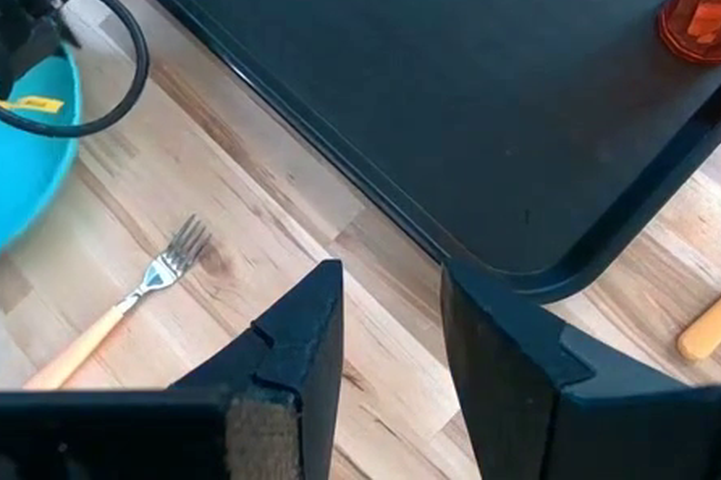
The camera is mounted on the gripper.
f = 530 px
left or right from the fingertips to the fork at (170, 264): left
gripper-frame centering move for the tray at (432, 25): 5 cm to the right; 3 cm up
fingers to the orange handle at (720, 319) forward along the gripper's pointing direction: 20 cm
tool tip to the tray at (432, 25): 34 cm
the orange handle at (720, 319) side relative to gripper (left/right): right
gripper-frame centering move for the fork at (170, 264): 15 cm to the left; 14 cm down
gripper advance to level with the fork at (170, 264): 26 cm
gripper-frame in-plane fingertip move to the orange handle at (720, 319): 23 cm to the right; 14 cm down
